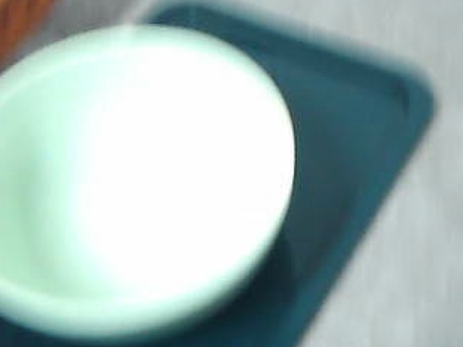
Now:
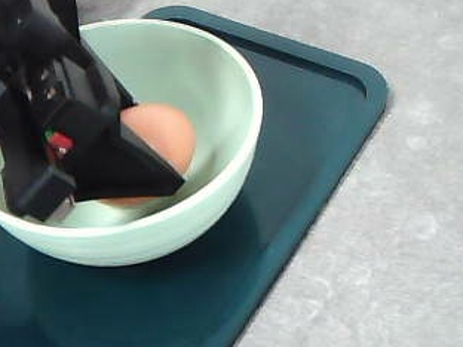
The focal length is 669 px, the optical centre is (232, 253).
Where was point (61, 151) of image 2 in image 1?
moved
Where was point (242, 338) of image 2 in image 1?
out of view
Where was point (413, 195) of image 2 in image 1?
out of view
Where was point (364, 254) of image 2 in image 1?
[407, 296]
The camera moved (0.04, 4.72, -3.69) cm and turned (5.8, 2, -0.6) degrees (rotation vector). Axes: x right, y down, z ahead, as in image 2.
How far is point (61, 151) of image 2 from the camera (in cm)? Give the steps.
Same point in image 1: it moved, so can't triangulate
Depth: about 24.9 cm
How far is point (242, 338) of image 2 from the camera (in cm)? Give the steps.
Same point in image 1: out of view, so can't triangulate
Depth: about 29.6 cm
